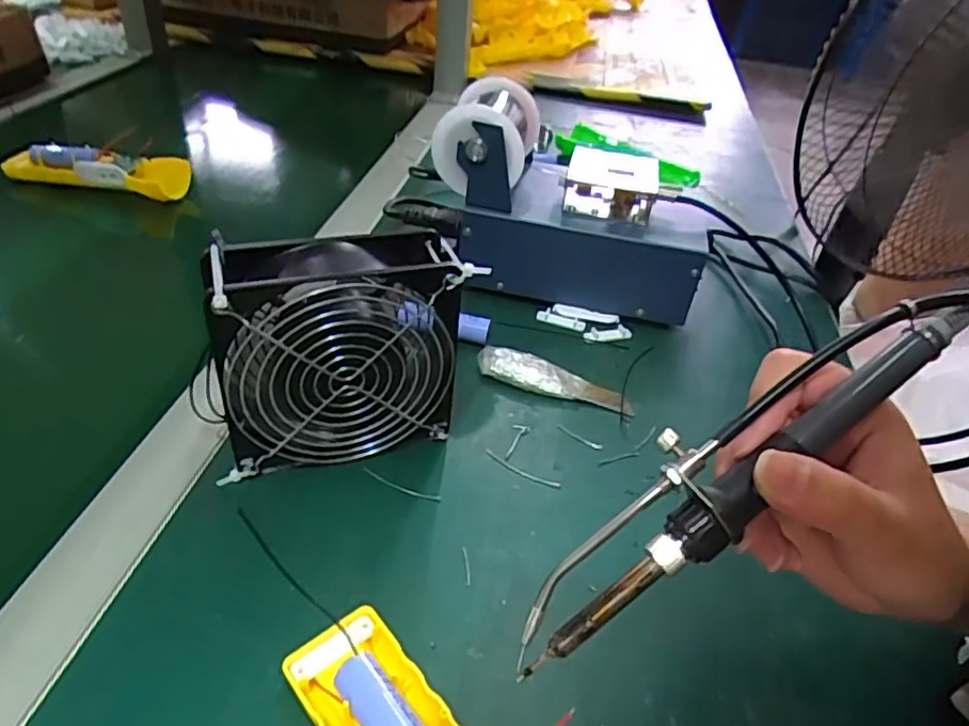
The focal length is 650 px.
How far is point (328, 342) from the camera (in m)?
0.325
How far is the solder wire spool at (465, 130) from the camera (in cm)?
49.1
